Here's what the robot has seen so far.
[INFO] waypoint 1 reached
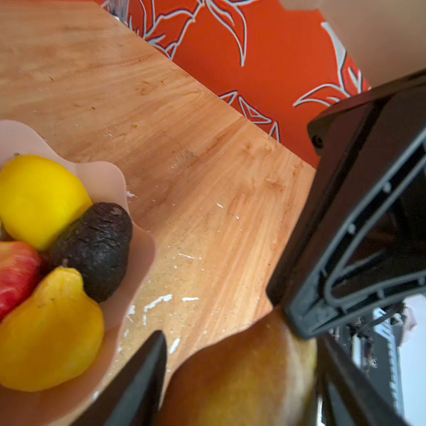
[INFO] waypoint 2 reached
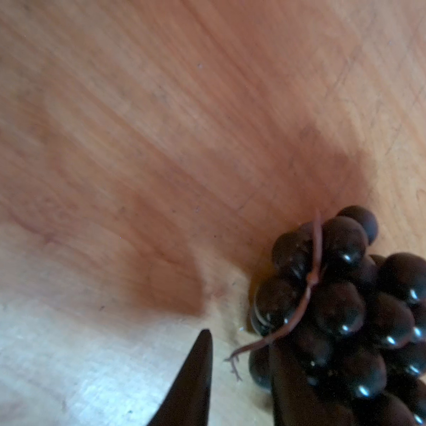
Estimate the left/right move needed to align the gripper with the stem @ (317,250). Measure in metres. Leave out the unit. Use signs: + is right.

+0.031

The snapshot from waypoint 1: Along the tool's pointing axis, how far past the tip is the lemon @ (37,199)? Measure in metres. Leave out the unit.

0.114

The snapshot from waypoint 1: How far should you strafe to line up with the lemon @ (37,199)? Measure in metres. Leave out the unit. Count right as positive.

-0.160

